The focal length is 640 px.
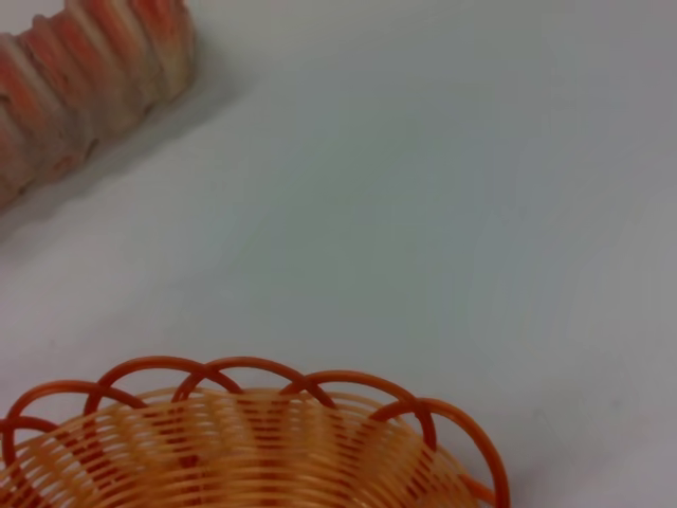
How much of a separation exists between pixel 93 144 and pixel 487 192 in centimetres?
17.3

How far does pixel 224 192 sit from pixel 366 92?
0.078 meters

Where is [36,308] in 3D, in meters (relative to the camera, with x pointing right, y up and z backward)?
(-0.121, -0.021, -0.254)

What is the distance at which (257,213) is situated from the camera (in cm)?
26.4

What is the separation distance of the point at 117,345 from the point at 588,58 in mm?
232

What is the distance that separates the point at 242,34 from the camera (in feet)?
1.019

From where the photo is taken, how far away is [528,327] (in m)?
0.233

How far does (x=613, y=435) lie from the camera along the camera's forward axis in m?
0.214

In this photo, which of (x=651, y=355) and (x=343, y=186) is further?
(x=343, y=186)

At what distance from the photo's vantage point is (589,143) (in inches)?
10.45

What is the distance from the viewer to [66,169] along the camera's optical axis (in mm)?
277

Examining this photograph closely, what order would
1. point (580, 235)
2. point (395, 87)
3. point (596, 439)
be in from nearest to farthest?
point (596, 439)
point (580, 235)
point (395, 87)

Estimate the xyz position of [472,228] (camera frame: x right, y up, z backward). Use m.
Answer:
(0.050, 0.011, -0.253)

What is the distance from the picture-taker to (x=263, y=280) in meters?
0.250

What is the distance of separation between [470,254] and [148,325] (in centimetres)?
12.6

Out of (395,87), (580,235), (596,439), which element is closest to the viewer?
(596,439)

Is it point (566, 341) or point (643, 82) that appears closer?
point (566, 341)

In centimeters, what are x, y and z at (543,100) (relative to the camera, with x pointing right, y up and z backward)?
(8.5, 6.7, -27.7)

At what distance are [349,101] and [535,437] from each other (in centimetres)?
16.0

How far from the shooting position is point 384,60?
0.968 ft

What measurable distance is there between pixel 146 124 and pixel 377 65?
0.108m

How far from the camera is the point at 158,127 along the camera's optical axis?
28.9 centimetres
